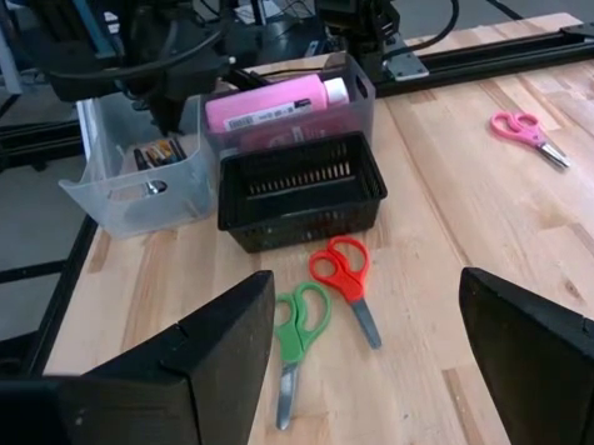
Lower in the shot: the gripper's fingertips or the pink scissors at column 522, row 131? The gripper's fingertips.
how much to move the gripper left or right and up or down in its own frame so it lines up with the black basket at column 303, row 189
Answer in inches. Left 2.0 inches, down 2.9 inches.
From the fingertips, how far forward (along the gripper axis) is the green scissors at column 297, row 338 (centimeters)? 17.8 centimeters.
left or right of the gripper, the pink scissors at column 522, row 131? Right.
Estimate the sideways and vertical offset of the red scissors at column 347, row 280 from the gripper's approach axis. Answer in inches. Left 0.1 inches, down 4.7 inches.
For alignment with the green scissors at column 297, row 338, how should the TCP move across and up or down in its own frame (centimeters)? Left 4.4 centimeters, down 14.8 centimeters.
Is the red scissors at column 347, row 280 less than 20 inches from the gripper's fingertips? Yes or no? Yes.
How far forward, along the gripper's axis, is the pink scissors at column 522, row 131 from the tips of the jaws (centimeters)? 39.7 centimeters.
